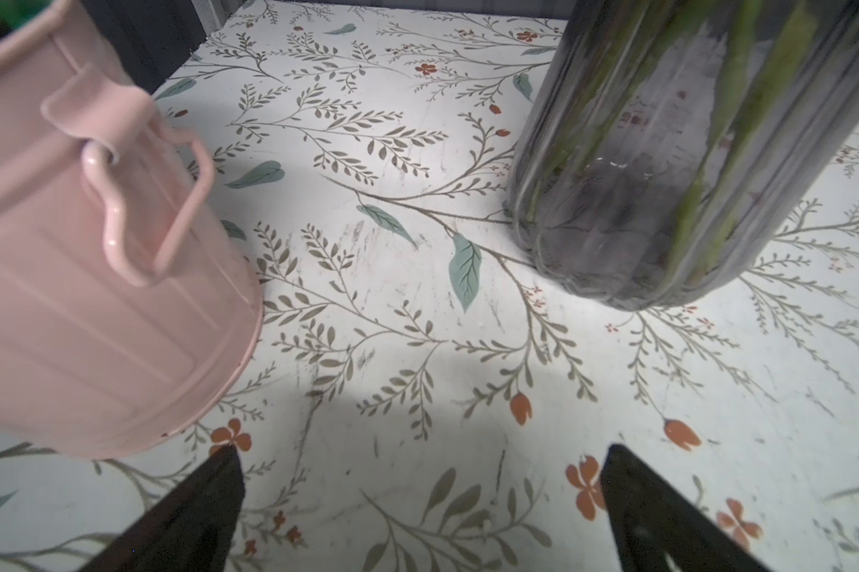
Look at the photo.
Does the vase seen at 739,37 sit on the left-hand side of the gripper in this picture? No
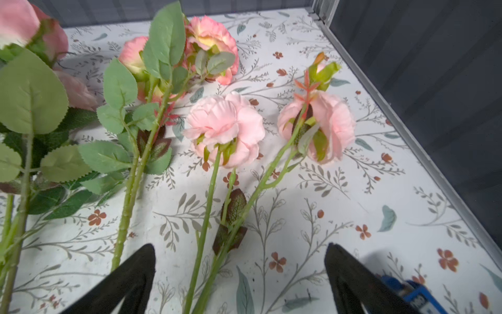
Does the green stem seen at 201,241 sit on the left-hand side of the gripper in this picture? Yes
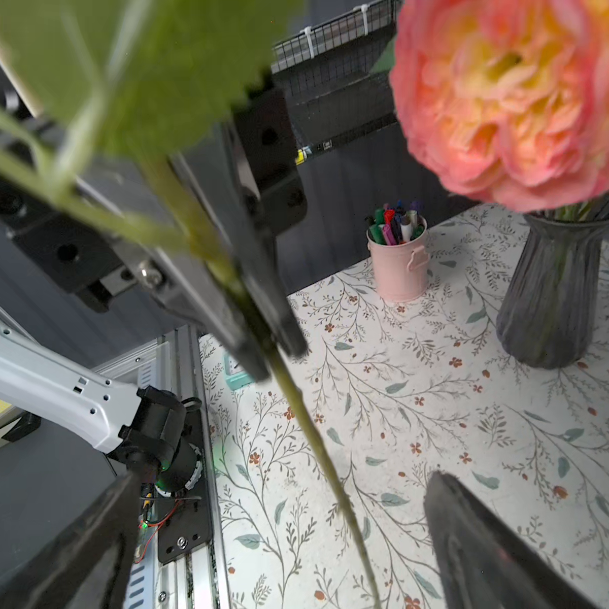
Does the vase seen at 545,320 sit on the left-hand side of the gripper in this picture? No
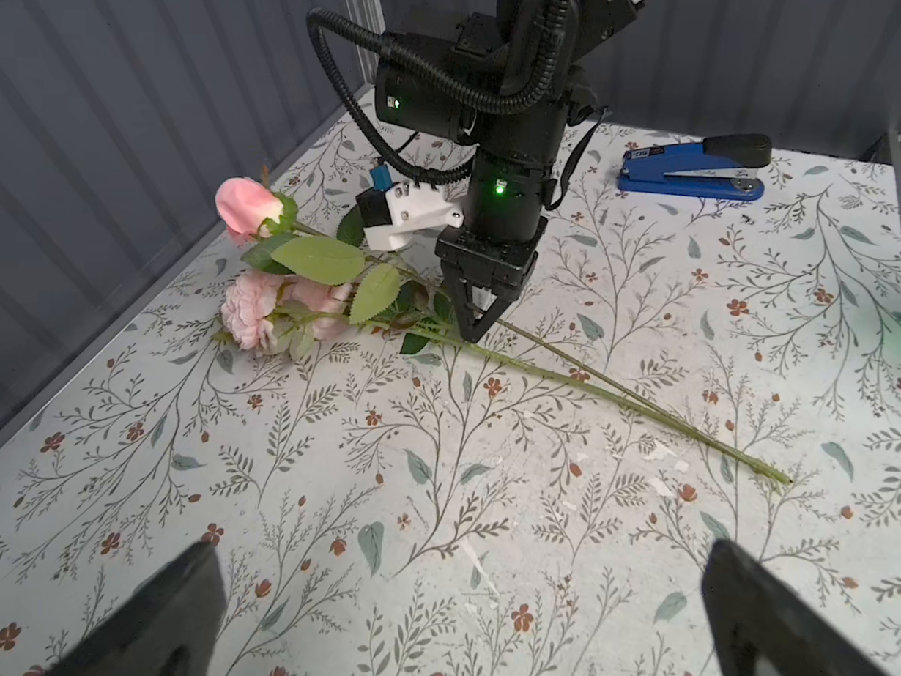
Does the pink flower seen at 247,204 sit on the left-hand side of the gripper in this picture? Yes
